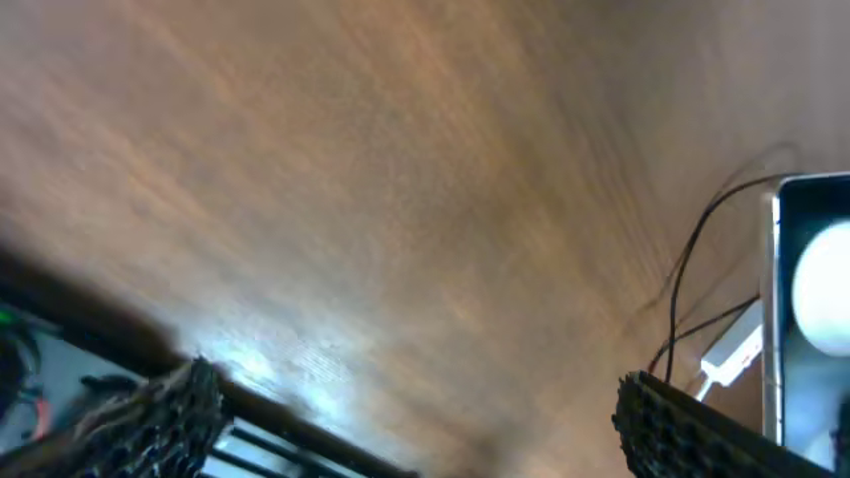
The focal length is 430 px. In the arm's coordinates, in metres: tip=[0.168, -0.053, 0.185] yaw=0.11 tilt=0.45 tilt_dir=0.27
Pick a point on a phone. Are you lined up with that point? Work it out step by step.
Phone: pixel (806, 225)
Going straight down, the gripper lands at: (281, 182)
Offset right in the image ≈ 0.176 m
Offset up in the image ≈ 0.010 m (measured in the arm's xy plane; from this camera angle, the point appears below the landing spot)
Image right, in the arm's axes = (cos(yaw), sin(yaw)) = (cos(0.11), sin(0.11)) = (0.994, 0.110)
Image up, in the arm's axes = (-sin(yaw), cos(yaw)) = (-0.110, 0.994)
Move = offset right × image right + offset up × image up = 0.176 × (0.994, 0.110) + 0.010 × (-0.110, 0.994) = (0.174, 0.029) m
Goal = tip + move = (0.168, -0.053) + (0.174, 0.029) = (0.342, -0.024) m
Distance to move = √(0.174² + 0.029²) = 0.176 m
Lined up (within 0.02 m)? 0.176 ≥ 0.02, so no
